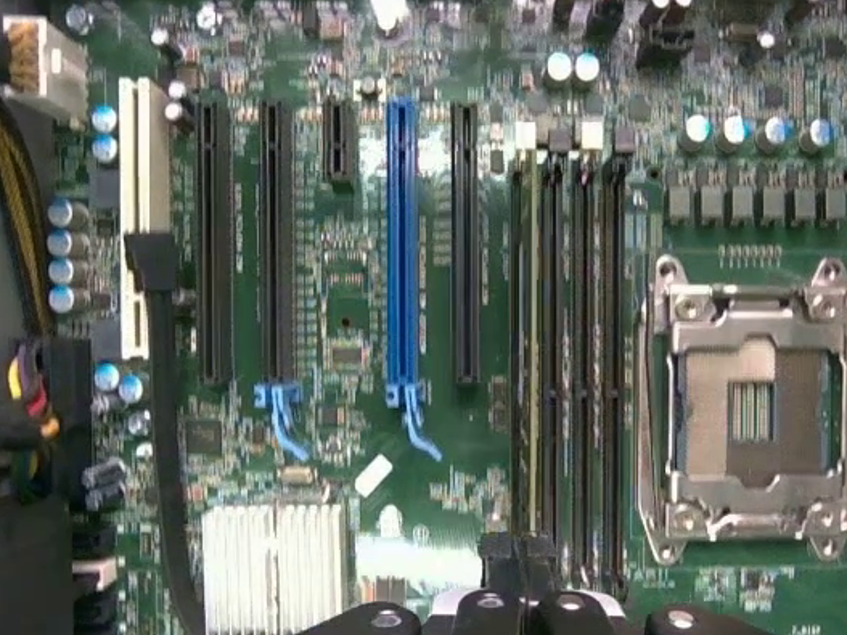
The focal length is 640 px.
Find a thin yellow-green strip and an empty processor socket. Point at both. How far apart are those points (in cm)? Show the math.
Thin yellow-green strip: pixel (534, 348), depth ≈ 21.0 cm
Empty processor socket: pixel (749, 410), depth ≈ 21.2 cm
Difference across the image ≈ 7.6 cm
Depth difference = 21.2 − 21.0 = 0.2 cm
Distance = √(difference across the image² + depth difference²) = √(7.6² + 0.2²) = 7.6 cm
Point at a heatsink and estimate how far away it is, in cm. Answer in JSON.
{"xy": [275, 565], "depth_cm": 20.3}
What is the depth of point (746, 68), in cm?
21.3
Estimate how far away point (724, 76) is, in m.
0.213
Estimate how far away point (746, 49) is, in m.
0.211
